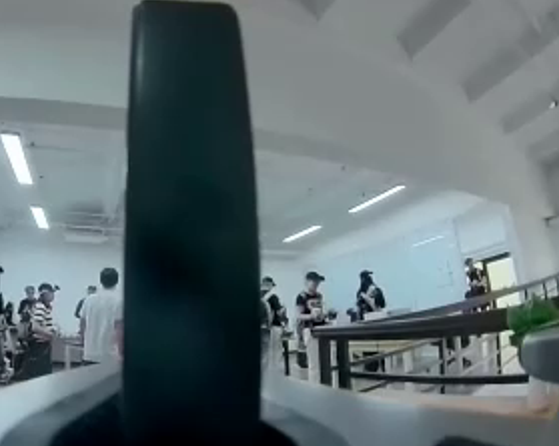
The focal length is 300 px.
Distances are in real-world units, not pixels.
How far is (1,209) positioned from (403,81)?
603.3 cm

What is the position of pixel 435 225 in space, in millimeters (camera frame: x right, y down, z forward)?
(2706, 53, 5423)

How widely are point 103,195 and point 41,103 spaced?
12.080ft

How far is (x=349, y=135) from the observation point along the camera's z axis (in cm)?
229.0

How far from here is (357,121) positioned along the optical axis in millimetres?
2408

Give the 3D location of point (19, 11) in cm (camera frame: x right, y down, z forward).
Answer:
(-141.5, -130.3, 107.5)

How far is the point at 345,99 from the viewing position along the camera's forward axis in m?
2.414

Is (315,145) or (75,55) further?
(315,145)

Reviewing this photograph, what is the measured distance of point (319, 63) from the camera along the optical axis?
239.1 centimetres

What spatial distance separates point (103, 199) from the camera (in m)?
4.389

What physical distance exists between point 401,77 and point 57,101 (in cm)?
331.3

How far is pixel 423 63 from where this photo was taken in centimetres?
341.5

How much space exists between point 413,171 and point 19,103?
3.041 meters

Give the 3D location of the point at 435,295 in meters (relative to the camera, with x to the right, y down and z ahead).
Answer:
(2.653, 1.184, 5.227)

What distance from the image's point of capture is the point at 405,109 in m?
2.977

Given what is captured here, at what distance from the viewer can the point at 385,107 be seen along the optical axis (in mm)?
2755

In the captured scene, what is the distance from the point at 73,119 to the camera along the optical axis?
1.275 m

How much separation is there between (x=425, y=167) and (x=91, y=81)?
2787 millimetres

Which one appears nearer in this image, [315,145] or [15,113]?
[15,113]

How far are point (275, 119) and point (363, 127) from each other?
2.861ft
